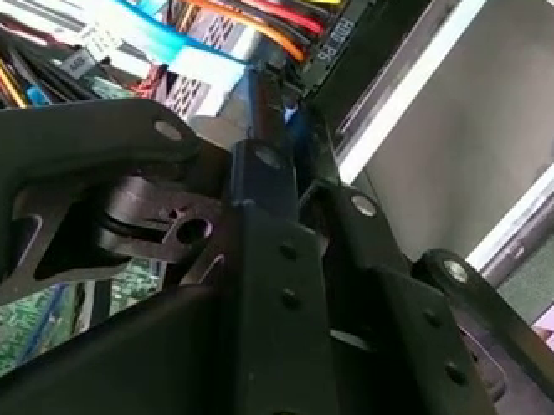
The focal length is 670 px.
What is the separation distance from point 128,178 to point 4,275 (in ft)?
0.116

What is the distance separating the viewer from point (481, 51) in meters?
0.239

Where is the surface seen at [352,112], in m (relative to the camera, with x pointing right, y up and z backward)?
(0.018, 0.024, -0.165)

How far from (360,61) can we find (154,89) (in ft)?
0.338

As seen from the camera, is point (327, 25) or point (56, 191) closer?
point (56, 191)

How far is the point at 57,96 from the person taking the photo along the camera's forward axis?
9.53 inches

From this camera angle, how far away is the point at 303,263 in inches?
3.78

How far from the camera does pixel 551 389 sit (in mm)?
108

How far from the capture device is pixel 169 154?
0.349 feet

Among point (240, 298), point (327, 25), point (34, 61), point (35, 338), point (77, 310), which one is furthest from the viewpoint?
point (35, 338)

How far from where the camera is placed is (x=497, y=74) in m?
0.227

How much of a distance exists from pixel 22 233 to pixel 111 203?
2.0cm

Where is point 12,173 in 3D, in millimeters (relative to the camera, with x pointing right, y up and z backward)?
(-35, 4, -85)

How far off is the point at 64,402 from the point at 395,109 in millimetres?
117

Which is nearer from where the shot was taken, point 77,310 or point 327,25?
point 327,25

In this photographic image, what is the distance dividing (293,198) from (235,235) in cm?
2.1

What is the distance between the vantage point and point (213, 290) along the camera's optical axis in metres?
0.094

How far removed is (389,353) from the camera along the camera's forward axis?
95mm

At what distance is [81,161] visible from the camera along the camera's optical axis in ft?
0.308

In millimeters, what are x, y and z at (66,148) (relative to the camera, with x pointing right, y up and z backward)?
(-31, 9, -94)

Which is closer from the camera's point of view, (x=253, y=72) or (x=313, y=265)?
(x=313, y=265)

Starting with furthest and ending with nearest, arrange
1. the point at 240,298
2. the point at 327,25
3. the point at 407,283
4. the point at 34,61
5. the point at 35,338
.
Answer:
the point at 35,338 → the point at 34,61 → the point at 327,25 → the point at 407,283 → the point at 240,298
